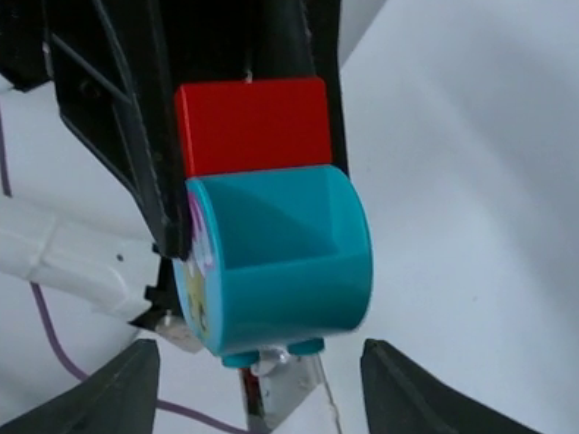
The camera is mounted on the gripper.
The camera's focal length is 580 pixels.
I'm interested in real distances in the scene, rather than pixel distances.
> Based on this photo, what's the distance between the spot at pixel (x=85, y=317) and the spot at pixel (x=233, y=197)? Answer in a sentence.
In the real scene, the spot at pixel (x=85, y=317) and the spot at pixel (x=233, y=197) are separated by 987 mm, point to point.
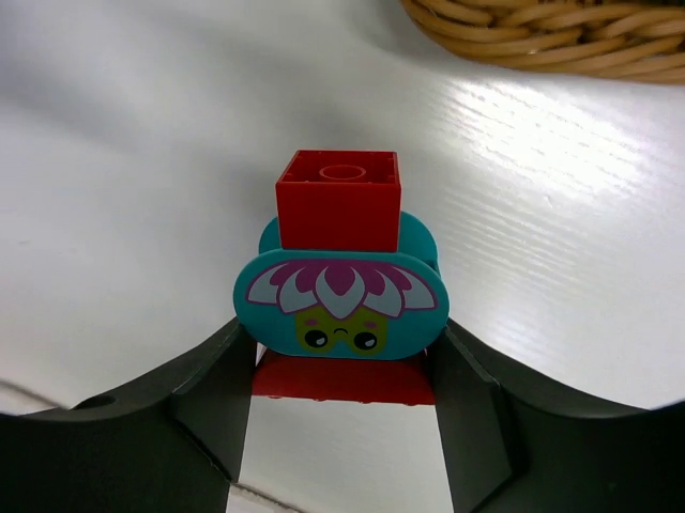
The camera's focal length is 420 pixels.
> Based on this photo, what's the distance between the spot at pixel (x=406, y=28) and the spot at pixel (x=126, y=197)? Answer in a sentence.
In the real scene, the spot at pixel (x=406, y=28) and the spot at pixel (x=126, y=197) are separated by 147 mm, point to point.
